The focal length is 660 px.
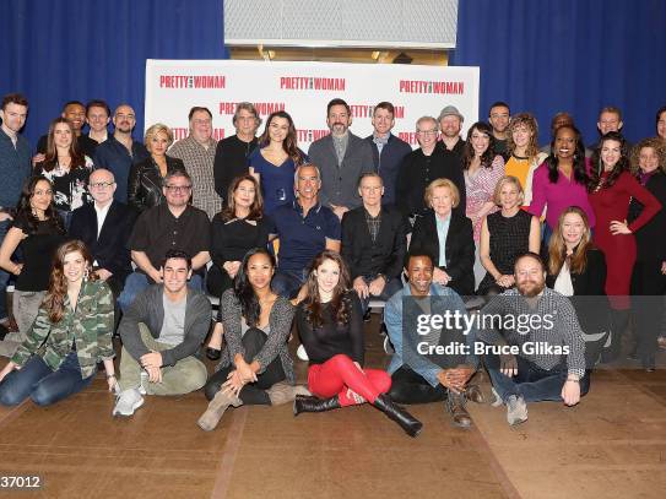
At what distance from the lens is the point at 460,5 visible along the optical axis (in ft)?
23.5

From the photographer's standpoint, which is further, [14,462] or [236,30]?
[236,30]

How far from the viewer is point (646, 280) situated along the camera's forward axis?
16.5ft

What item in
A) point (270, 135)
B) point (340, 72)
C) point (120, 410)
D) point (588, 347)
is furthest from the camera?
point (340, 72)

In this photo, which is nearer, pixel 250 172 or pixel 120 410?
pixel 120 410

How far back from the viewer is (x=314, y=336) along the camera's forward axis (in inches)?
159

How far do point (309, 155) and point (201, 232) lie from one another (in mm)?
1293

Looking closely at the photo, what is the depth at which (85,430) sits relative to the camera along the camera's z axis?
3537 millimetres

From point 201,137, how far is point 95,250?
1452 mm

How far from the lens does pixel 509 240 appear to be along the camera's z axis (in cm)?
486

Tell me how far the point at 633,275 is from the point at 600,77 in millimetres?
3075

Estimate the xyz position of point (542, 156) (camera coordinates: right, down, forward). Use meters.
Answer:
(1.71, -0.76, 5.41)

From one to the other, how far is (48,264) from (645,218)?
4.35 meters

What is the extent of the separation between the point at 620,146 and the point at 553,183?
1.74ft

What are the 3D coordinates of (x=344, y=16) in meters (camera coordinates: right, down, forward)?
(0.11, -2.36, 6.72)

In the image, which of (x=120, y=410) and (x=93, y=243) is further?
(x=93, y=243)

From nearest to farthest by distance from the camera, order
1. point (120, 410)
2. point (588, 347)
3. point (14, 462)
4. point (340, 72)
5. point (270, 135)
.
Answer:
point (14, 462), point (120, 410), point (588, 347), point (270, 135), point (340, 72)

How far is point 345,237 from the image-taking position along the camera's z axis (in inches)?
200

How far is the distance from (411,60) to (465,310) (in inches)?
138

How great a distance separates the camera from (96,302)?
13.3 ft

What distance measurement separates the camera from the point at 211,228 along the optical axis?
4.97m

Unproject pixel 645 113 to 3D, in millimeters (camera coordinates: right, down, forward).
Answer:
(3450, -1502, 7323)

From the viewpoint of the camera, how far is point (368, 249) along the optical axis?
16.6 feet
